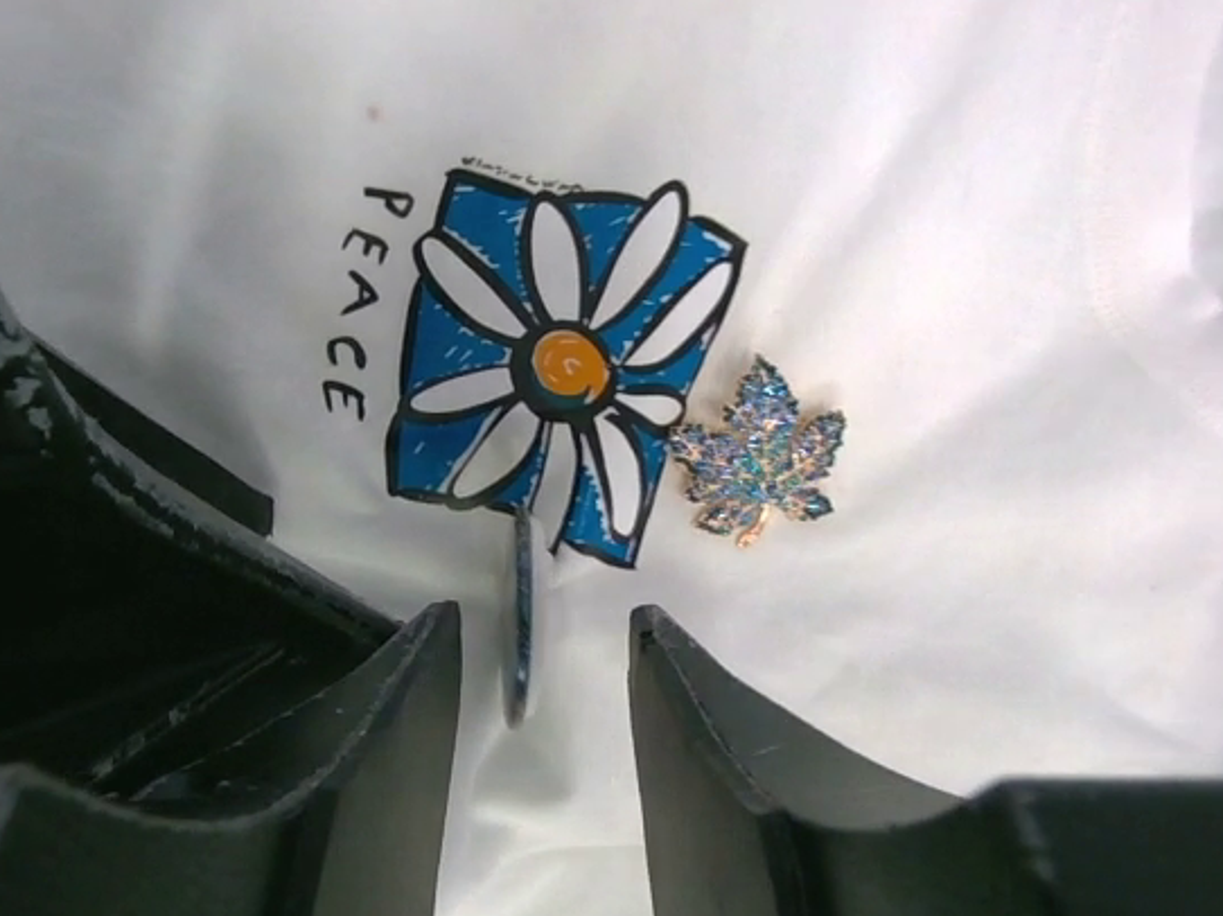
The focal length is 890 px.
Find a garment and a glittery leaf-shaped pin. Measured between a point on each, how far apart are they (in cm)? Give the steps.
Garment: pixel (964, 199), depth ≈ 19.9 cm
Glittery leaf-shaped pin: pixel (757, 465), depth ≈ 19.5 cm
Offset in the image plane ≈ 7.8 cm
Depth offset = 19.9 − 19.5 = 0.4 cm
Distance = √(offset in the image plane² + depth offset²) = √(7.8² + 0.4²) = 7.8 cm
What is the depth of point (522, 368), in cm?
18.3
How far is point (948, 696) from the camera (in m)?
0.20
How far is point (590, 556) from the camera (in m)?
0.19
